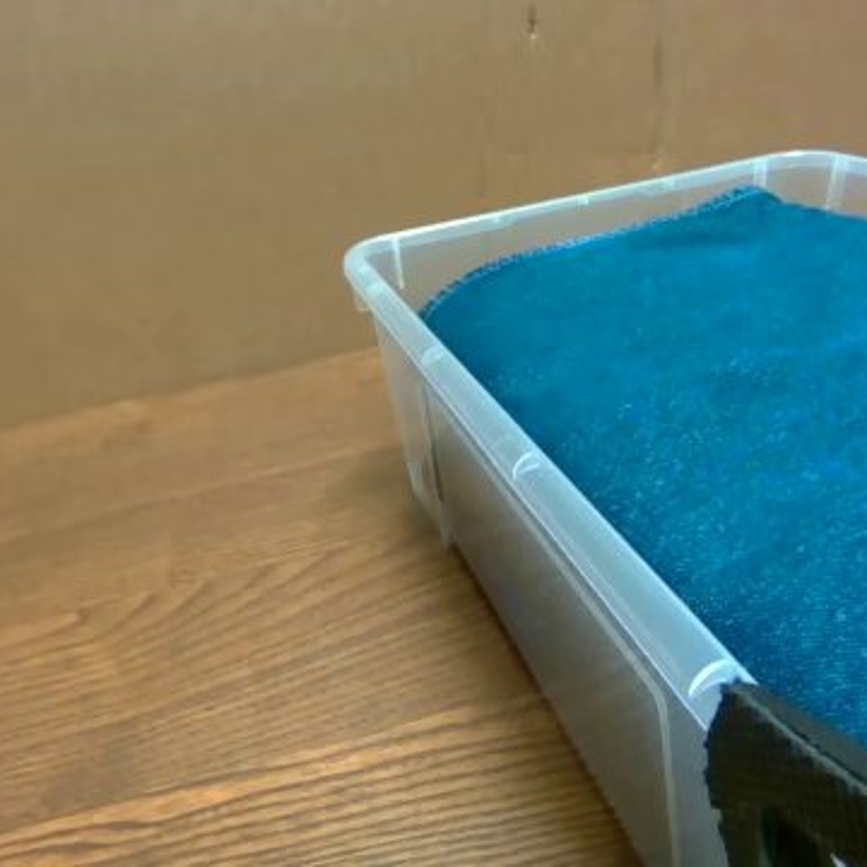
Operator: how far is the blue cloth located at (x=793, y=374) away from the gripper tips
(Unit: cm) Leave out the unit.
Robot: 21.9
